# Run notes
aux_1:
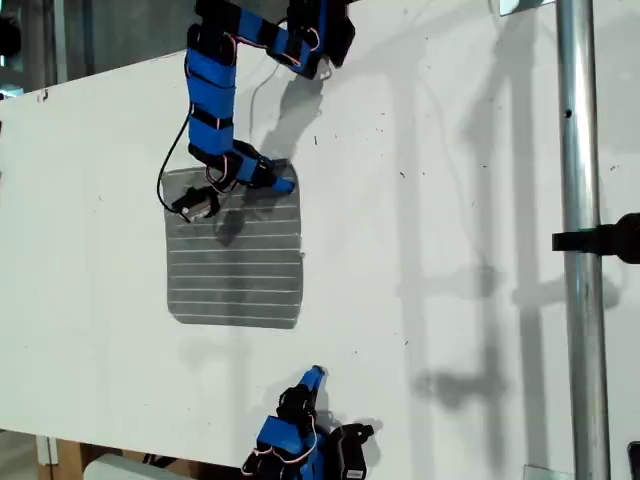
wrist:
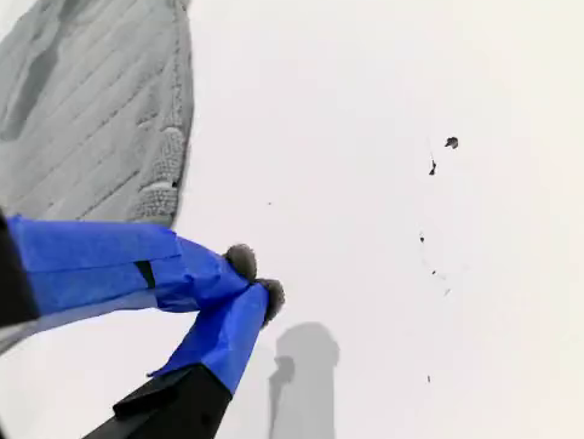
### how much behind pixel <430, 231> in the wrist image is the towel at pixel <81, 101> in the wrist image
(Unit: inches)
7.6 inches

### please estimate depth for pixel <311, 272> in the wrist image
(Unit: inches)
6.6 inches

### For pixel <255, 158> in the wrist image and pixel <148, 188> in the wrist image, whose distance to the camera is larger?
pixel <148, 188> in the wrist image

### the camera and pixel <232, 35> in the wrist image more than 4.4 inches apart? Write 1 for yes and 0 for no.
1

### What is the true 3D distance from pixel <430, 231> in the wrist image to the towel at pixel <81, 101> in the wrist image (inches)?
10.4 inches

